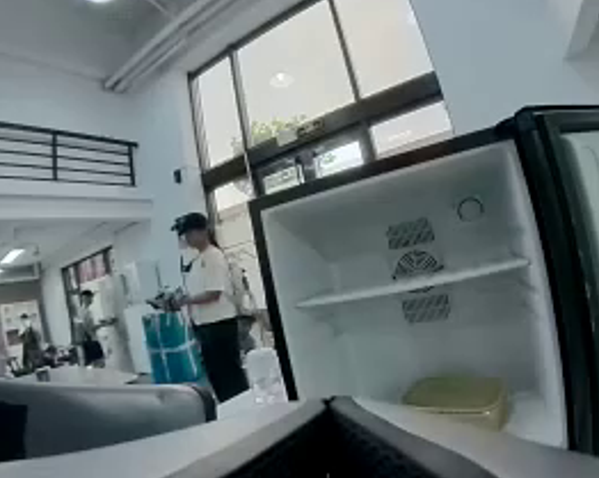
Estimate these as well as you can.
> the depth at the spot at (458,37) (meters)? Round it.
2.82 m
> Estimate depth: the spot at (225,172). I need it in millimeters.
4888 mm
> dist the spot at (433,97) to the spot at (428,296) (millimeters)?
3271 mm
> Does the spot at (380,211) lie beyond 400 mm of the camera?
yes
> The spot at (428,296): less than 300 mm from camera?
no
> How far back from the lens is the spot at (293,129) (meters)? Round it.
4.25 m
